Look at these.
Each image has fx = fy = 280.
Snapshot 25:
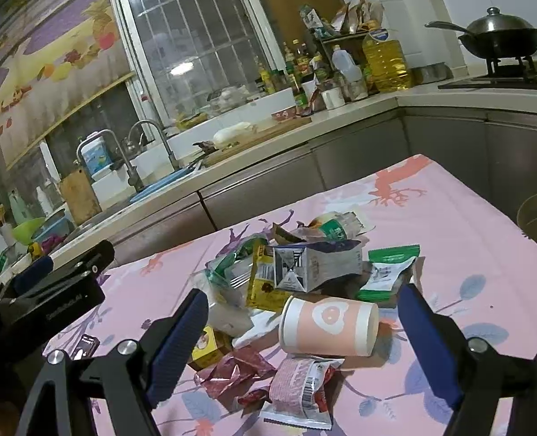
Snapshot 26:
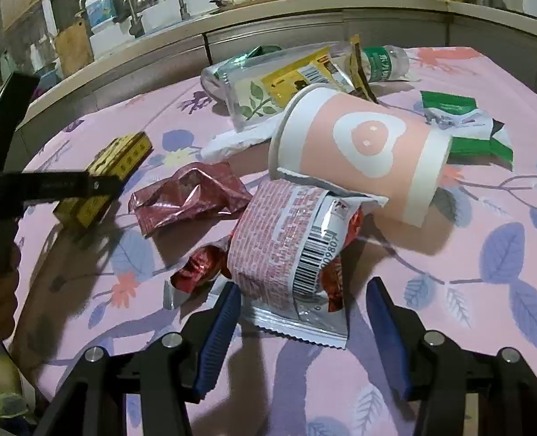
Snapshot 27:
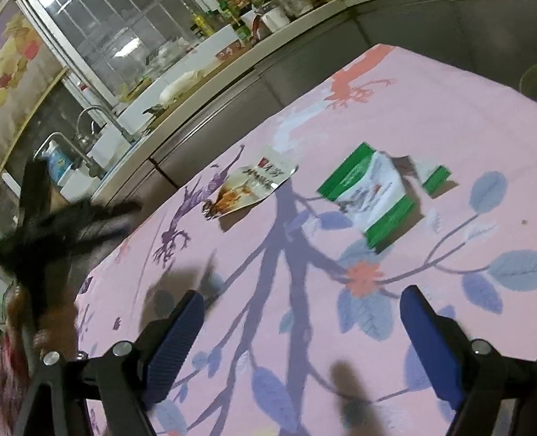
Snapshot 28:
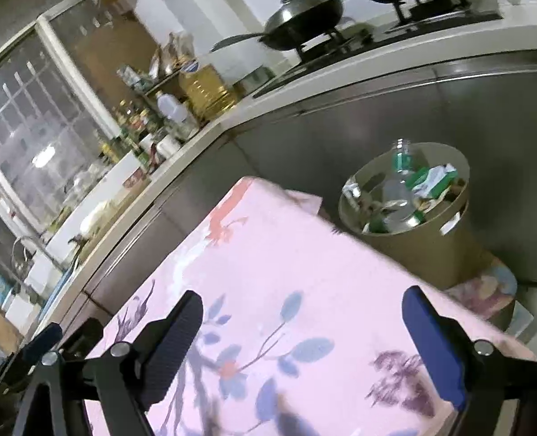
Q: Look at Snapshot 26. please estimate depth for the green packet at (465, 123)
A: 153 millimetres
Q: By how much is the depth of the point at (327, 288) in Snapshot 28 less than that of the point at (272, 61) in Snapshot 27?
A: 397 millimetres
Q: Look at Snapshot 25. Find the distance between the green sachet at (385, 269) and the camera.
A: 300 millimetres
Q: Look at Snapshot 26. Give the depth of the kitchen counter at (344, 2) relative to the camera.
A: 554 millimetres
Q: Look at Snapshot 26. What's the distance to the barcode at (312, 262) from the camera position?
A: 103 millimetres
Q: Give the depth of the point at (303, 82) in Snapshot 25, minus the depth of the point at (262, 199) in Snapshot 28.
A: 746 millimetres
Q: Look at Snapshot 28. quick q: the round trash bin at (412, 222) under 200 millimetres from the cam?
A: no
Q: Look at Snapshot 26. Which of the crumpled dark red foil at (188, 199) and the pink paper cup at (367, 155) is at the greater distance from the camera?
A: the crumpled dark red foil
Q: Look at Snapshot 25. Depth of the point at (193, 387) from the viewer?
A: 288 millimetres
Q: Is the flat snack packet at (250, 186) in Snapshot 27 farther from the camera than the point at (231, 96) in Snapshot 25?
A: no
